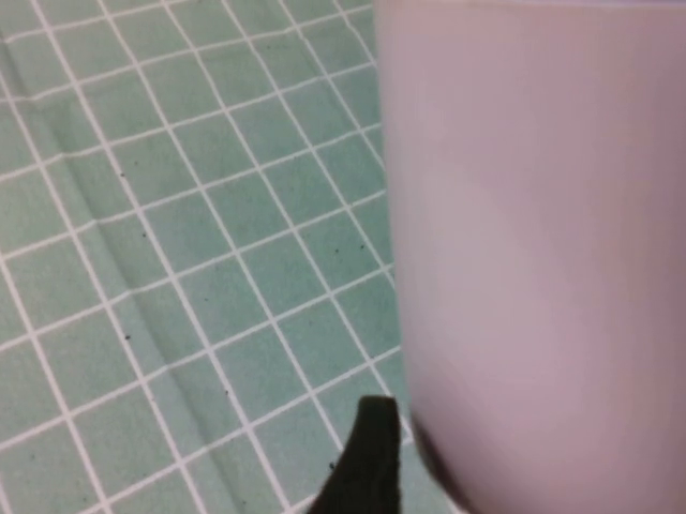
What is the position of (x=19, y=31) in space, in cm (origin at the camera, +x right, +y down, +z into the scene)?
(-20.6, -15.4, 42.7)

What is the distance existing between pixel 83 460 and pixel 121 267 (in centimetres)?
10.9

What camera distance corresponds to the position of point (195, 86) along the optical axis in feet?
1.431

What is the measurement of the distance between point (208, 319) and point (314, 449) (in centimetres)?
9.6

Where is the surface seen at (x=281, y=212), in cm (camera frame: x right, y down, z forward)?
(-3.4, -3.4, 41.2)

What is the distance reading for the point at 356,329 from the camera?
392 millimetres

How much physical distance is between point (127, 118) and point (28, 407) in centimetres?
18.7

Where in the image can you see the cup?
(536,245)

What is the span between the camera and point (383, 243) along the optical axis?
41.7 centimetres

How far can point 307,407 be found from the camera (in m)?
0.368

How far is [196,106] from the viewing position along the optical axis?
431 millimetres

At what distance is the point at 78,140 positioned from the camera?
0.405 m

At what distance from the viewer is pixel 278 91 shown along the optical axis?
447 mm

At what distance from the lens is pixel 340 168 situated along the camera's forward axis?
1.422 feet

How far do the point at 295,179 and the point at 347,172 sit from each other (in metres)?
0.036
